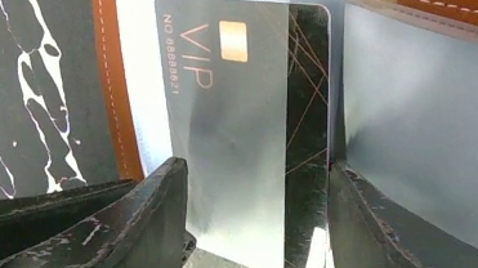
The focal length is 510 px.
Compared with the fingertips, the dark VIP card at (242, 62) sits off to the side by 0.4 centimetres left.
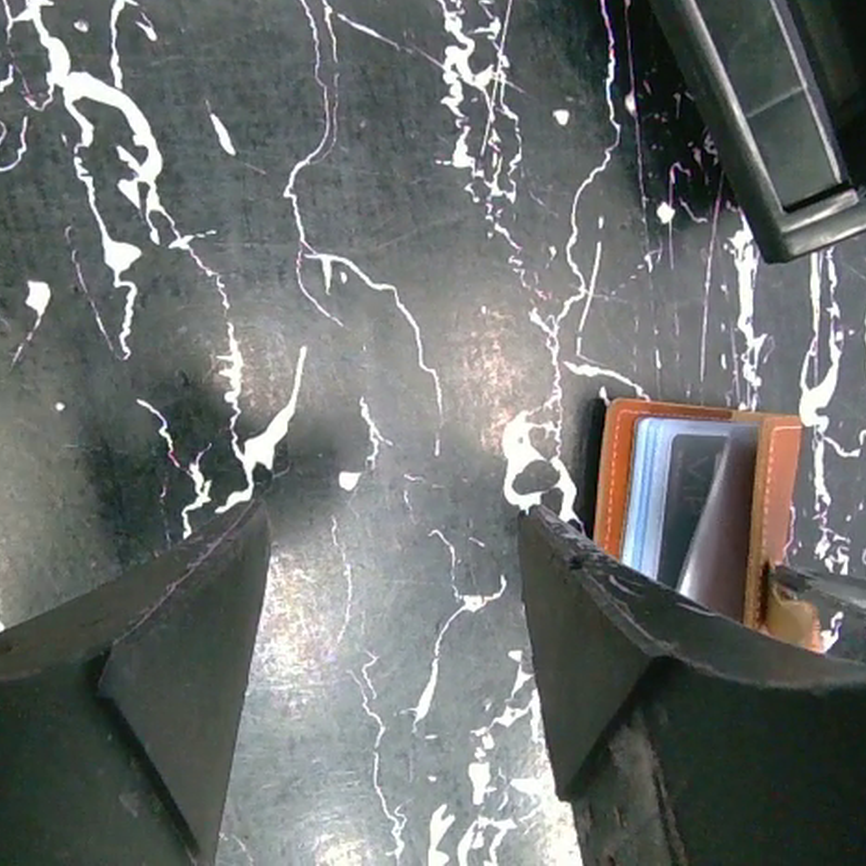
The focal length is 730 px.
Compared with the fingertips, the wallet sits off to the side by 11.7 centimetres right.
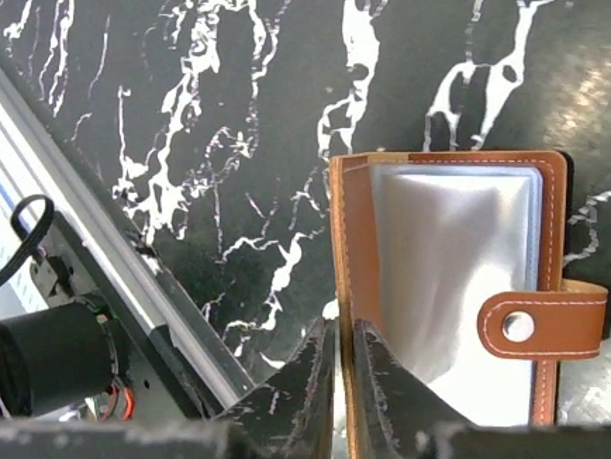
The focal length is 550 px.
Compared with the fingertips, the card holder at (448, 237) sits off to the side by 3.4 centimetres right.
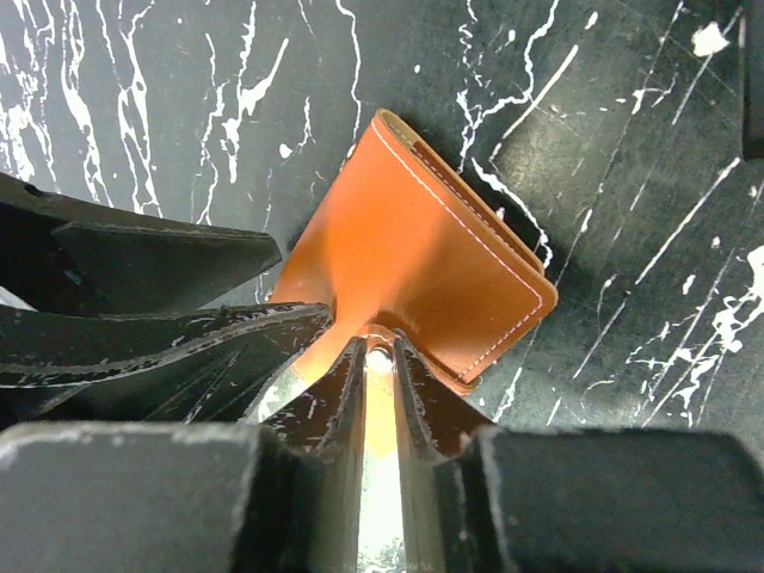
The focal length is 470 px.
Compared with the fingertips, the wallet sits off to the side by 0.6 centimetres right.
